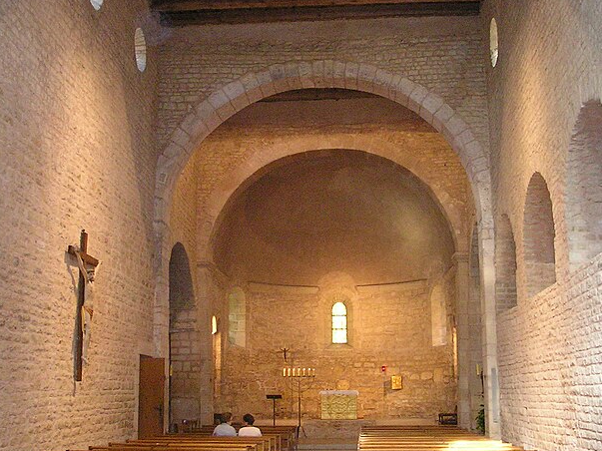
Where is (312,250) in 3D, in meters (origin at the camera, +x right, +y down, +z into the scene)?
(0.37, 0.78, 25.34)

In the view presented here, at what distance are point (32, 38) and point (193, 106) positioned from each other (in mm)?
5938

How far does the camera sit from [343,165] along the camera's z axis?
23.0 metres

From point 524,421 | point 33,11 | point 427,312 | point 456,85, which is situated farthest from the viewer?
point 427,312

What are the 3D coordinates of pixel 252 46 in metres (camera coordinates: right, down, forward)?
(-0.95, -3.48, 16.08)

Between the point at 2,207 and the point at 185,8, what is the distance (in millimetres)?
7468

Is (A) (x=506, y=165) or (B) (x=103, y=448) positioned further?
(A) (x=506, y=165)

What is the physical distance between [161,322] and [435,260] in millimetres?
10430

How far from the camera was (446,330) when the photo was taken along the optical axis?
23103 millimetres

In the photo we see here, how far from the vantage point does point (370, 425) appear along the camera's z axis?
71.5 feet

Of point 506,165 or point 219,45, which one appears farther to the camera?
point 219,45

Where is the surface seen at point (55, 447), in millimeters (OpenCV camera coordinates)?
(-3111, 2814, 10428)

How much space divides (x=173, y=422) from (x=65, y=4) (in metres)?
11.4

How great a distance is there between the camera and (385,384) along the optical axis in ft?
79.7

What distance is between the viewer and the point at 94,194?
12.2 m

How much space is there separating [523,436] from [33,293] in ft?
24.4

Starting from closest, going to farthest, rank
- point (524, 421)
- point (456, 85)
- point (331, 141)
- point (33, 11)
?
point (33, 11)
point (524, 421)
point (456, 85)
point (331, 141)

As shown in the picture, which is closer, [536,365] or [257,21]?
[536,365]

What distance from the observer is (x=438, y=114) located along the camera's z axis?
15528 millimetres

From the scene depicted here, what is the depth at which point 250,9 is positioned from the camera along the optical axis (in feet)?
52.5

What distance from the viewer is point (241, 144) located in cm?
2055

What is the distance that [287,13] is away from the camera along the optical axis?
15.9m

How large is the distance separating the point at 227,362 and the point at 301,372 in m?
2.19
